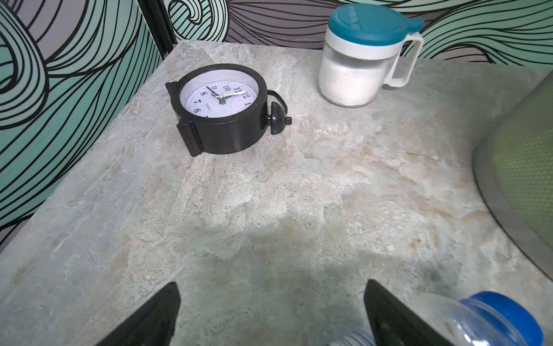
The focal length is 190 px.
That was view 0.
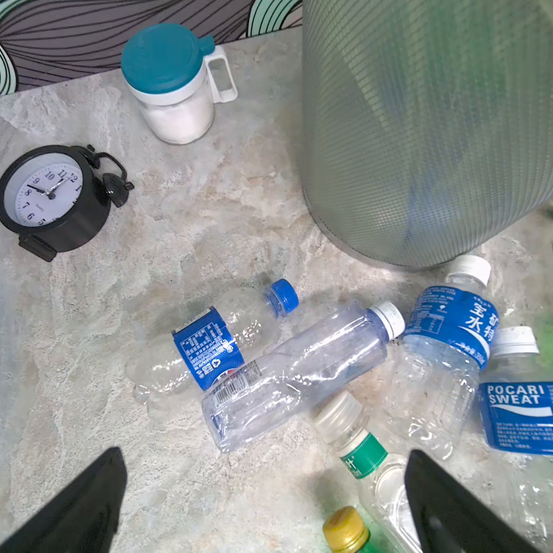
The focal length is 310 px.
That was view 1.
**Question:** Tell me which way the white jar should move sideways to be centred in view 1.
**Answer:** right

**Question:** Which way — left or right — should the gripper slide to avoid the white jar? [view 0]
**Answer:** left

